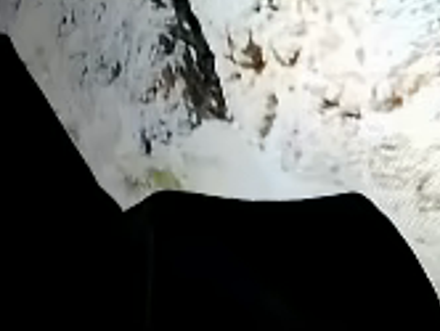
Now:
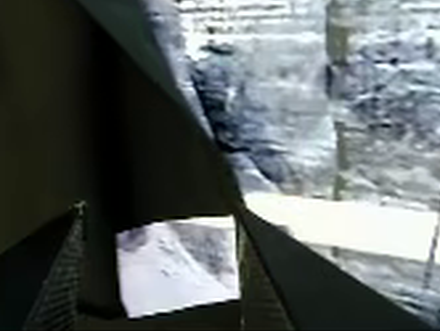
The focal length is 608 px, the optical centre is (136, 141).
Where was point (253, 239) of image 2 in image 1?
on the gripper
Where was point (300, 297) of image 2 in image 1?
on the gripper
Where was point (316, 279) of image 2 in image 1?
on the gripper
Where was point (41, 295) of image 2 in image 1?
on the gripper
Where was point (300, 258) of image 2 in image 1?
on the gripper
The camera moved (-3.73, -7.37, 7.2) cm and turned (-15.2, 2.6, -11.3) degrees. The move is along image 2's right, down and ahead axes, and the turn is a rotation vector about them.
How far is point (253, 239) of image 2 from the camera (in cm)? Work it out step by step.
In image 1: it moves with the camera, so can't triangulate
Depth ≈ 14.0 cm
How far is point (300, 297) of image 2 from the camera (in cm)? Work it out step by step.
In image 1: it moves with the camera, so can't triangulate
Depth ≈ 11.2 cm
